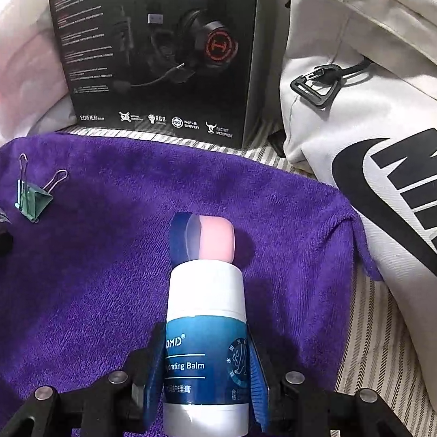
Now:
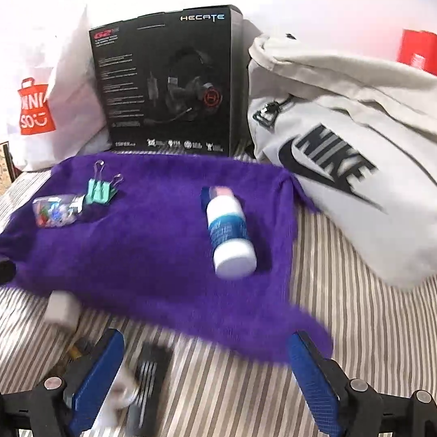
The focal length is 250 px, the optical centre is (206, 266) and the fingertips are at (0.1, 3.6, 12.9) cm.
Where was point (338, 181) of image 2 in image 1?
out of view
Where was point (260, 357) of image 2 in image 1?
out of view
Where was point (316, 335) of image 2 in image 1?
out of view
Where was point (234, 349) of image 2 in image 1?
out of view
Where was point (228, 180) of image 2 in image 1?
[230, 197]
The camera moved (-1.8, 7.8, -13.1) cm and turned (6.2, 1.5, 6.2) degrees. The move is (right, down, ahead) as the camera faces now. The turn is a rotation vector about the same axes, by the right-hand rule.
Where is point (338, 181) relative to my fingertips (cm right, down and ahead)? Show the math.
In image 1: out of view, so can't triangulate
Depth ≈ 21.3 cm
Right of the camera ≈ 13.1 cm
Down from the camera ≈ -8.5 cm
Offset = (right, down, depth) - fingertips = (13.1, -8.5, 21.3) - (0.1, 3.6, 12.9) = (13.0, -12.1, 8.4) cm
Between the fingers? no
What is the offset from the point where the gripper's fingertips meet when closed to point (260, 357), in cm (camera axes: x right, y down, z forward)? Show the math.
In image 1: out of view, so can't triangulate
Depth ≈ 17.7 cm
Right of the camera ≈ 4.1 cm
Down from the camera ≈ 6.9 cm
Offset = (right, down, depth) - fingertips = (4.1, 6.9, 17.7) - (0.1, 3.6, 12.9) = (4.0, 3.3, 4.8) cm
Between the fingers? no
